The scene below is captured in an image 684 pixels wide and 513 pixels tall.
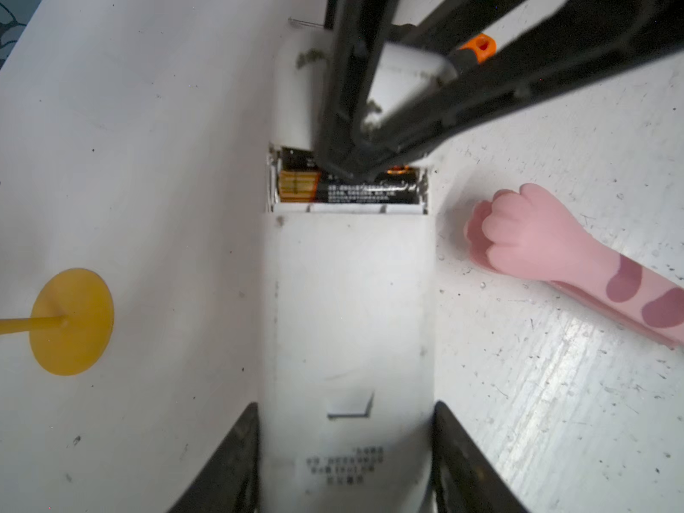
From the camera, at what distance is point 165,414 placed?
0.204m

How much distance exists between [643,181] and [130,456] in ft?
1.215

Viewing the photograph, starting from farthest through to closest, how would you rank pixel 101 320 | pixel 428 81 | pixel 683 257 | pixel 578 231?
pixel 101 320, pixel 683 257, pixel 578 231, pixel 428 81

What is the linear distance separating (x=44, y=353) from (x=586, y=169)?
397 mm

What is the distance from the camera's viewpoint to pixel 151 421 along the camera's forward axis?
20.5 centimetres

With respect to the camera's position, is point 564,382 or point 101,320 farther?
point 101,320

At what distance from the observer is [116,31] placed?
0.250 m

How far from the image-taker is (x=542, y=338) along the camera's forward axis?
169 millimetres

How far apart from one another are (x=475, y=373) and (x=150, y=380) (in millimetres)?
219

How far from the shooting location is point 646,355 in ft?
0.522

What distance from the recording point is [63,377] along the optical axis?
0.723 feet

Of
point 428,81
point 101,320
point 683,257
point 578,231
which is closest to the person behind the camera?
point 428,81

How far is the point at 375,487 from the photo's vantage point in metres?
0.083

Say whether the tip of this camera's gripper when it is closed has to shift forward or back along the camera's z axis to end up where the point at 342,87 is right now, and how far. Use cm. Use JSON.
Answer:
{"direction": "back", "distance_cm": 3.3}

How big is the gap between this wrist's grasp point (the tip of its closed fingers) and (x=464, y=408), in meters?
0.111

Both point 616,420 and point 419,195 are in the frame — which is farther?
point 616,420

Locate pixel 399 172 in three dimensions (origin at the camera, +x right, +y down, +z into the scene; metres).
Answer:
(0.017, -0.024, 0.086)

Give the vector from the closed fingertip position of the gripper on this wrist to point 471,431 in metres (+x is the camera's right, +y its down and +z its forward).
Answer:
(0.076, 0.046, 0.075)

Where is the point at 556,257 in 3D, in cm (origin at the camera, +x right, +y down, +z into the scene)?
(10.5, 0.0, 14.0)

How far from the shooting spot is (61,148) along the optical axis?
9.67 inches

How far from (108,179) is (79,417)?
16.9 cm

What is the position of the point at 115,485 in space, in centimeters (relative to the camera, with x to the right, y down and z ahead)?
(-15.7, 14.8, 20.4)

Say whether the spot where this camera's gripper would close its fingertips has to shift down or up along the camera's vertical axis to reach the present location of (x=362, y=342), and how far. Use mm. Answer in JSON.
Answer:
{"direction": "up", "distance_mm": 26}

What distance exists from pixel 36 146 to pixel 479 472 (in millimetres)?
374

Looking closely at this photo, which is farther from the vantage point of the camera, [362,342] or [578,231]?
[578,231]

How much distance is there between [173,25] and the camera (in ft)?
0.788

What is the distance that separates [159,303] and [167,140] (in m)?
0.120
